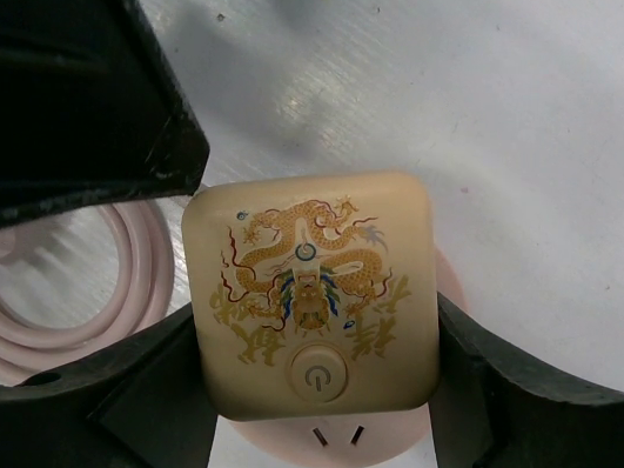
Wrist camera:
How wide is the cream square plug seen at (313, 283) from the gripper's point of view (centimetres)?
Approx. 5.4 cm

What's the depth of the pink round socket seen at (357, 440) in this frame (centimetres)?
Approx. 16.9 cm

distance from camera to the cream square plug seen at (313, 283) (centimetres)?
Approx. 10.2 cm

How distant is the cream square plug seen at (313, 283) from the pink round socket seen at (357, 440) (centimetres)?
Approx. 9.3 cm

